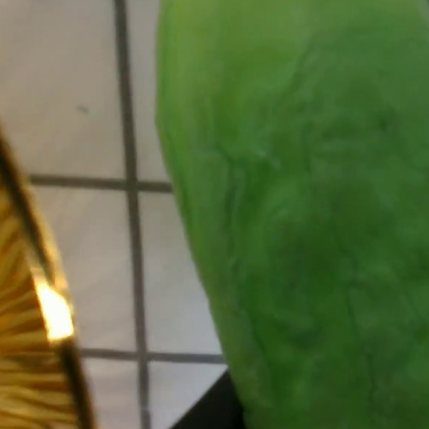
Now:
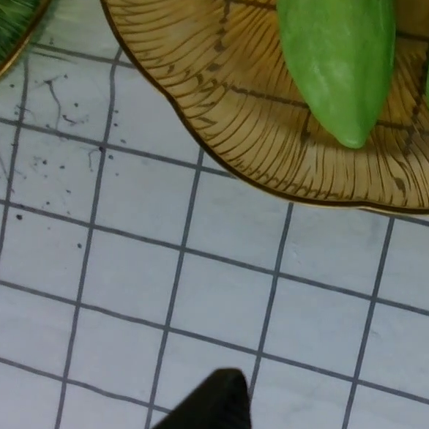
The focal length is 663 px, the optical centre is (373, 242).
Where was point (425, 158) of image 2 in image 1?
out of view
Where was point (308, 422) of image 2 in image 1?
out of view
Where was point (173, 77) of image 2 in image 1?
out of view
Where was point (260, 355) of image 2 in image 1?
out of view
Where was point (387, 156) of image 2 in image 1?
out of view
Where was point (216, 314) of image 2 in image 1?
out of view
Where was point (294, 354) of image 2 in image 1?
out of view
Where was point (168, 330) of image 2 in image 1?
out of view
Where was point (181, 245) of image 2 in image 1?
out of view
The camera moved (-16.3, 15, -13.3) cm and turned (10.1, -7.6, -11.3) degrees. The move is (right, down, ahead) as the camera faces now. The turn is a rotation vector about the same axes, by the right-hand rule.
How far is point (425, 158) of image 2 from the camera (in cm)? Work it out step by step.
Same point in image 1: out of view, so can't triangulate
Estimated depth ≈ 29.1 cm
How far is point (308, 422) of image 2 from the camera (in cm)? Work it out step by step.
Same point in image 1: out of view, so can't triangulate
Estimated depth ≈ 31.8 cm
